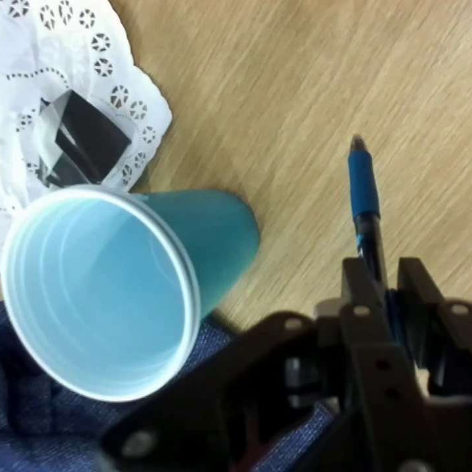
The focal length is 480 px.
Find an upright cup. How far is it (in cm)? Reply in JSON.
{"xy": [130, 292], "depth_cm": 28.0}
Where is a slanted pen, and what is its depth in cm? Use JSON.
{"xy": [364, 186], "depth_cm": 19.2}
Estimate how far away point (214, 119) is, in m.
0.304
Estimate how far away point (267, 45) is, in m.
0.284
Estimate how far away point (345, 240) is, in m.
0.300
